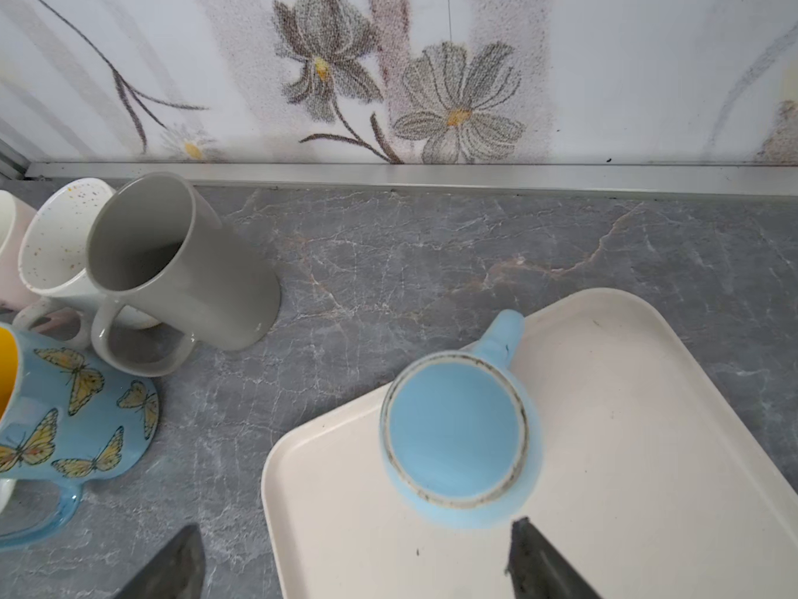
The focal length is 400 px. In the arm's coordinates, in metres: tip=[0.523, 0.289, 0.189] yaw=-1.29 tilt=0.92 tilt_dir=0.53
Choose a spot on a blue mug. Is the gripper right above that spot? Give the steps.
Blue mug: pixel (456, 435)
Spot straight below the gripper: (436, 530)
Gap right in the picture ≈ 0.023 m
Gap up in the picture ≈ 0.035 m
Picture right, in the arm's axes = (cos(yaw), sin(yaw)) = (cos(-1.29), sin(-1.29)) = (0.277, -0.961)
Picture up, in the arm's axes = (-sin(yaw), cos(yaw)) = (0.961, 0.277)
Move = gap right × picture right + gap up × picture up = 0.023 × (0.277, -0.961) + 0.035 × (0.961, 0.277) = (0.040, -0.012) m
New position = tip + move = (0.523, 0.289) + (0.040, -0.012) = (0.563, 0.277) m
Length of the move = √(0.040² + (-0.012)²) = 0.042 m
Lined up (within 0.02 m)? 0.042 ≥ 0.02, so no
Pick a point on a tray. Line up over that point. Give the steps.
Tray: pixel (691, 532)
Spot straight below the gripper: (436, 530)
Gap right in the picture ≈ 0.130 m
Gap up in the picture ≈ 0.000 m
Picture right, in the arm's axes = (cos(yaw), sin(yaw)) = (cos(-1.29), sin(-1.29)) = (0.277, -0.961)
Picture up, in the arm's axes = (-sin(yaw), cos(yaw)) = (0.961, 0.277)
Move = gap right × picture right + gap up × picture up = 0.130 × (0.277, -0.961) + 0.000 × (0.961, 0.277) = (0.036, -0.125) m
New position = tip + move = (0.523, 0.289) + (0.036, -0.125) = (0.559, 0.164) m
Length of the move = √(0.036² + (-0.125)²) = 0.130 m
Already lined up (within 0.02 m)? 0.130 ≥ 0.02, so no
